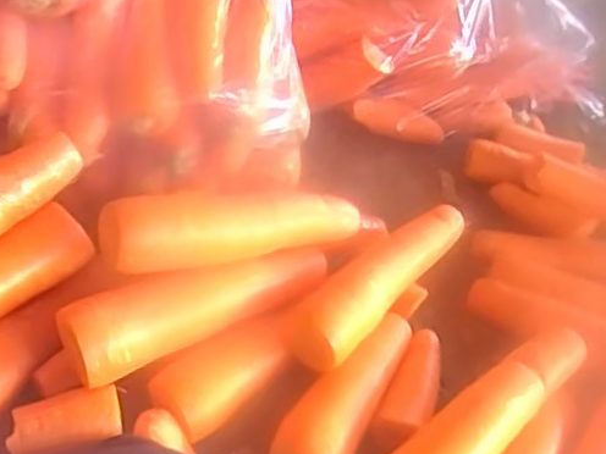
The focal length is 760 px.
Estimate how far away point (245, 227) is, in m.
0.60
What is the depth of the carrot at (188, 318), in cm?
61.2
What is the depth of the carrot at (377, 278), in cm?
66.5
